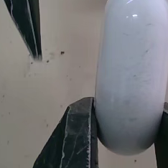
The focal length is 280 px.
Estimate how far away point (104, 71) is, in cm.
8.1
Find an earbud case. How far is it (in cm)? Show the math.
Position in the image: (133, 62)
Edges: (97, 64), (167, 73)
Size in the image = √((167 − 97)² + (73 − 64)²) = 71 px
Actual size ≈ 2.1 cm
Distance from the camera = focal length × actual size / size in the image = 280 × 2.1 / 71 = 8.3 cm
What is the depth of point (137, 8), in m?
0.077
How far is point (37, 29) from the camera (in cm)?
10.4
